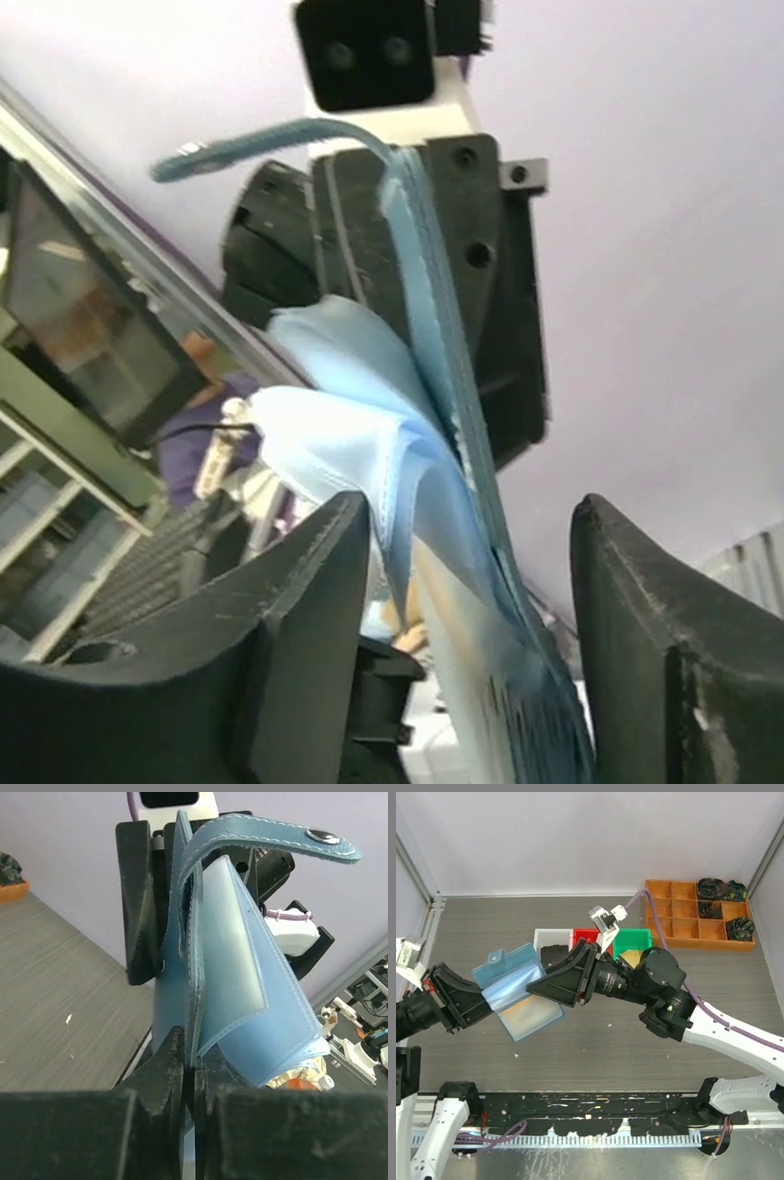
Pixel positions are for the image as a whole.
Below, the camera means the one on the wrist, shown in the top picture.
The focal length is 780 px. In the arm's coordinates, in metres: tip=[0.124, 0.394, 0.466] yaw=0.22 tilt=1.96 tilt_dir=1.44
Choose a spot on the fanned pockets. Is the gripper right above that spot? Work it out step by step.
Fanned pockets: at (420, 497)
Spot straight below the gripper: (503, 550)
Error right in the image ≈ -0.006 m
Error up in the image ≈ 0.002 m
Image right, in the arm's axes = (cos(yaw), sin(yaw)) = (cos(0.22), sin(0.22)) = (0.976, 0.218)
Image up, in the arm's axes = (-sin(yaw), cos(yaw)) = (-0.218, 0.976)
Move = error right × image right + error up × image up = -0.006 × (0.976, 0.218) + 0.002 × (-0.218, 0.976) = (-0.006, 0.001) m
Target = tip + move = (0.124, 0.394) + (-0.006, 0.001) = (0.118, 0.395) m
Length of the move = √((-0.006)² + 0.001²) = 0.006 m
Lined up (within 0.02 m)? 0.006 < 0.02, so yes
